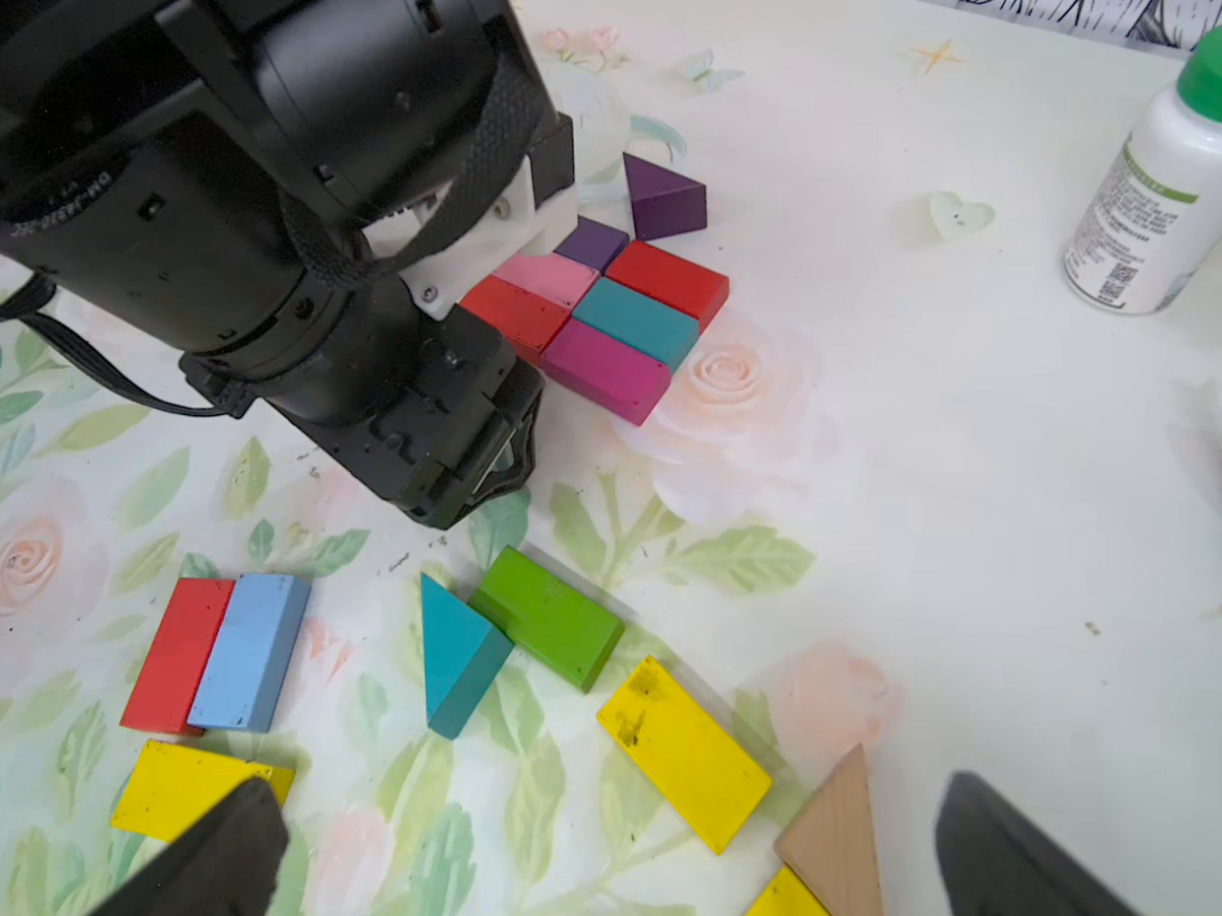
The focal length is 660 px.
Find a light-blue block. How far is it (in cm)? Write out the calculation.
Pixel: (245, 671)
Opposite edges: (215, 643), (288, 665)
Size in the image = sqrt((288 - 215)^2 + (665 - 643)^2) = 76 px
True size ≈ 3.2 cm
Distance from the camera = focal length * true size / size in the image = 660 * 3.2 / 76 = 27.8 cm
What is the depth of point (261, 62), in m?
0.133
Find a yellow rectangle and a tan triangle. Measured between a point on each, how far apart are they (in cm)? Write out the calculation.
Yellow rectangle: pixel (679, 745), depth ≈ 23.6 cm
Tan triangle: pixel (824, 844), depth ≈ 20.4 cm
Difference in the image plane ≈ 4.4 cm
Depth difference = 23.6 - 20.4 = 3.2 cm
Distance = sqrt(difference in the image plane^2 + depth difference^2) = sqrt(4.4^2 + 3.2^2) = 5.4 cm
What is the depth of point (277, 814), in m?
0.094
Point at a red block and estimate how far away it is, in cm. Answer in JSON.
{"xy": [199, 601], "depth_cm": 29.0}
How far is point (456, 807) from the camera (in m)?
0.251
